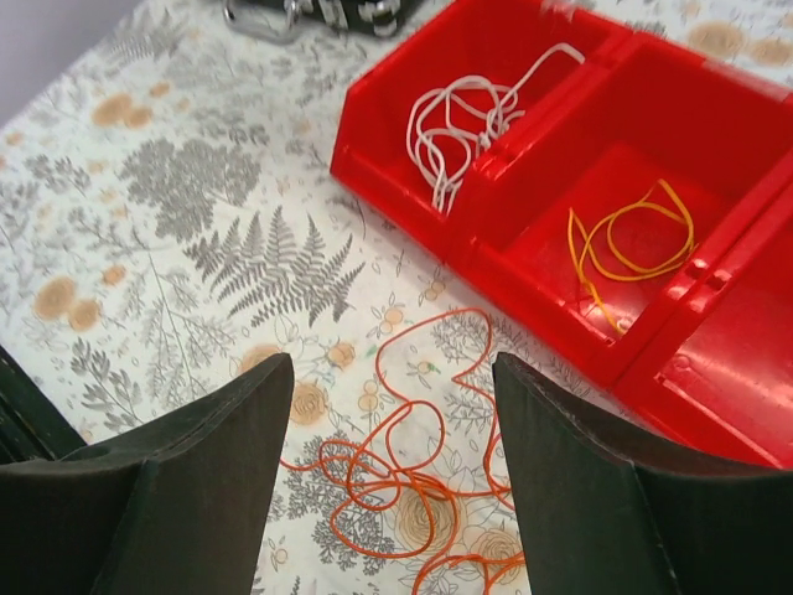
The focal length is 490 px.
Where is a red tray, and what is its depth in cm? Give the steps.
Position in the image: (646, 112)
Edge pixels: (345, 107), (726, 262)
Size in the image = √((726 − 345)² + (262 − 107)²) = 411 px
Real size ≈ 24.4 cm
Depth = focal length × real size / size in the image = 490 × 24.4 / 411 = 29.1 cm
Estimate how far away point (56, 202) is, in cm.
46.1
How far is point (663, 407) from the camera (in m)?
0.238
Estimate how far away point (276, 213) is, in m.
0.395
